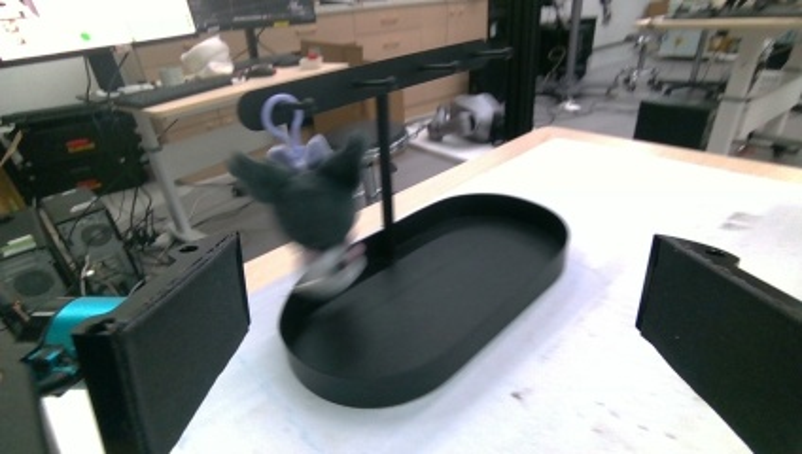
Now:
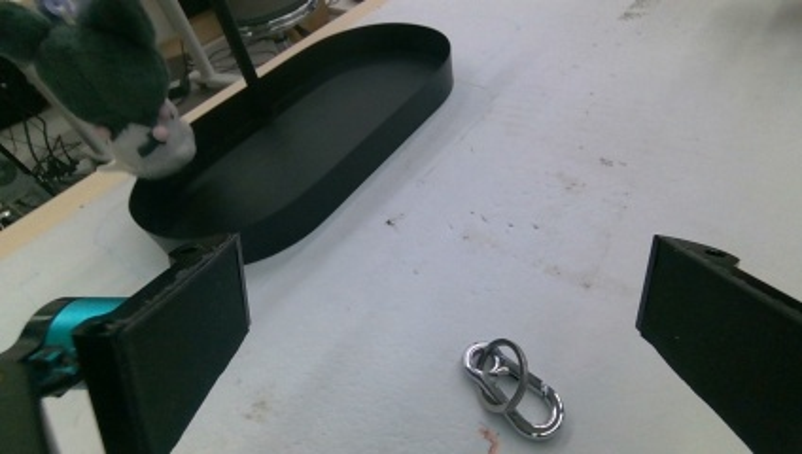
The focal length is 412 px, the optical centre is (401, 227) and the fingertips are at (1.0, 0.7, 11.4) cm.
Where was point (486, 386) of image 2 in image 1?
out of view
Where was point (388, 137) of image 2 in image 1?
[514, 307]
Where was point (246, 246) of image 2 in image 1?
[375, 393]
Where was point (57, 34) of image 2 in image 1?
[299, 180]
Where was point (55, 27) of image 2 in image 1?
[297, 174]
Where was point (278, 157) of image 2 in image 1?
[403, 301]
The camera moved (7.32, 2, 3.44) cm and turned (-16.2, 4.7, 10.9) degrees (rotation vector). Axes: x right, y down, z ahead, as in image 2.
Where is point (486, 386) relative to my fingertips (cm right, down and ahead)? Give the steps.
Same point in image 1: out of view, so can't triangulate
Estimated depth ≈ 17.8 cm
Right of the camera = (x - centre x) * depth / focal length = (486 - 401) * 17.8 / 412 = 3.7 cm
Down from the camera = (y - centre y) * depth / focal length = (386 - 227) * 17.8 / 412 = 6.9 cm
From the fingertips = (right, down, depth) - fingertips = (3.7, 6.9, 17.8) - (1.0, 0.7, 11.4) = (2.7, 6.2, 6.4) cm
Between the fingers? no
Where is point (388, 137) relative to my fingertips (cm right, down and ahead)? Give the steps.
Same point in image 1: (514, 307)
Lens distortion: small
With the camera's turn undone = (514, 307) rotated by (16.2, -4.7, -10.9) degrees = (479, 171)
Shift in x = 479 - 388 = 91 px
Pixels from centre = 479 - 401 = 78 px
Depth = (focal length * move right - pixels from centre * move ahead) / shift = (412 * 7.32 - 78 * 3.44) / 91 = (3015.84 - 268.32) / 91 = 2747.52 / 91 = 30.2 cm
Right of the camera = (x - centre x) * depth / focal length = (388 - 401) * 30.2 / 412 = -1.0 cm
Down from the camera = (y - centre y) * depth / focal length = (137 - 227) * 30.2 / 412 = -6.6 cm
From the fingertips = (right, down, depth) - fingertips = (-1.0, -6.6, 30.2) - (1.0, 0.7, 11.4) = (-2.0, -7.3, 18.8) cm
Between the fingers? no
